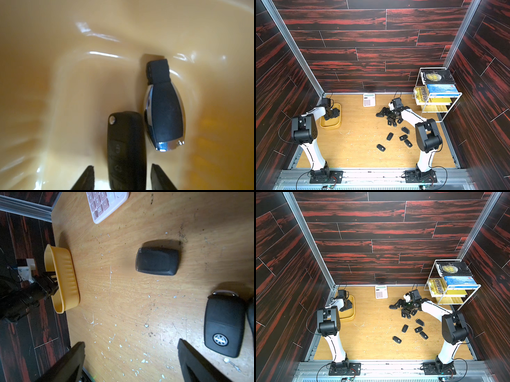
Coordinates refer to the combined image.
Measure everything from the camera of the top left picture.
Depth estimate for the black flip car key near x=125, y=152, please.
8.4 cm
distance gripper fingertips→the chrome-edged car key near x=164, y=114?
5.7 cm
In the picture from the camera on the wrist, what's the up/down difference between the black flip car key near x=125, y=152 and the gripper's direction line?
up: 2.1 cm
